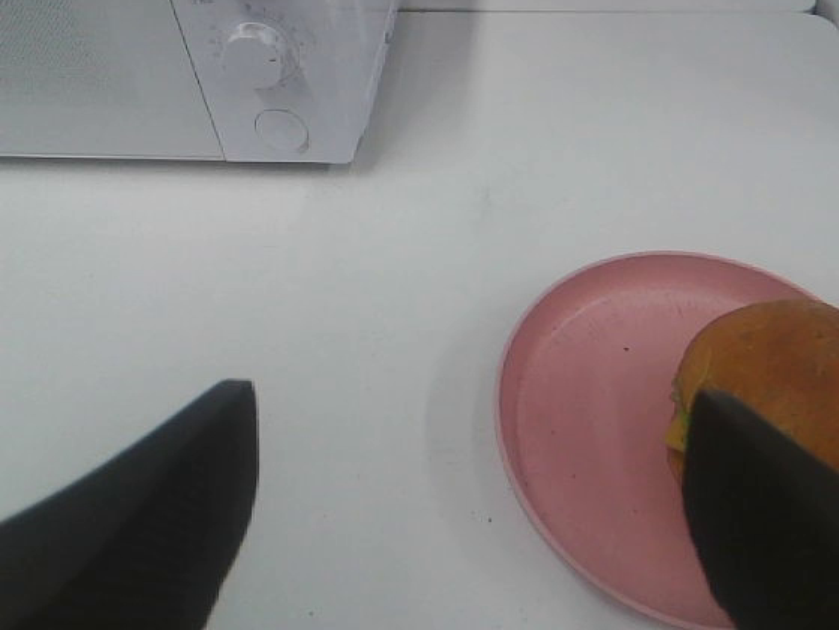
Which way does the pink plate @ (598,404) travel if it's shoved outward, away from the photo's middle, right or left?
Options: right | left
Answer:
right
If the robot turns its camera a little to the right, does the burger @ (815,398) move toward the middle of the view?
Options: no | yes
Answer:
yes
